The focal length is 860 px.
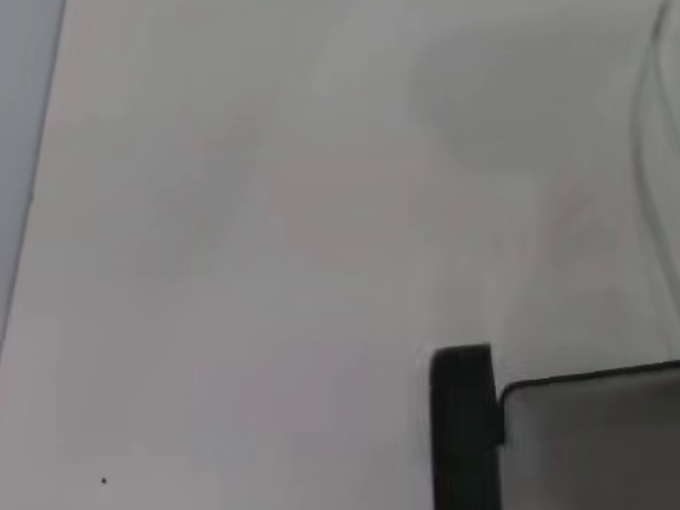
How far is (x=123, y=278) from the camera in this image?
377 mm

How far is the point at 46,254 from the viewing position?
0.400 meters

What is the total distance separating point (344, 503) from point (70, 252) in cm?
17.6

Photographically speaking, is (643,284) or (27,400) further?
(27,400)

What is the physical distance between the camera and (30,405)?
0.377 metres

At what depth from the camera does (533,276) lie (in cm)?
29.7

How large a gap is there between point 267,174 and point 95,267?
90 millimetres

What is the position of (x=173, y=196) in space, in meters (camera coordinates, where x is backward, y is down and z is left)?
(-0.379, -0.026, 0.073)

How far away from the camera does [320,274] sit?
0.335m

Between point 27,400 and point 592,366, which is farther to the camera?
point 27,400

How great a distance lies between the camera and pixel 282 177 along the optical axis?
356 millimetres

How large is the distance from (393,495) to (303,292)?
84 millimetres

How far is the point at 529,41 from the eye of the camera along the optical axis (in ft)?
1.067

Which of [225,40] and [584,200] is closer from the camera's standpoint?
[584,200]

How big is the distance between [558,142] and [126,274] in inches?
7.50

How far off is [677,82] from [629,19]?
0.032m

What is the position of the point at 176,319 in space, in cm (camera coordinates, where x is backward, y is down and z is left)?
(-35.8, 2.6, 6.7)

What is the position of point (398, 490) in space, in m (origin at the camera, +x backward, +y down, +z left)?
(-0.296, 0.080, -0.020)

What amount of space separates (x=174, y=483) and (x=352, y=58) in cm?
18.5

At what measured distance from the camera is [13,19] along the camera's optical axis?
15.93 inches

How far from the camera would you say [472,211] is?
0.314m
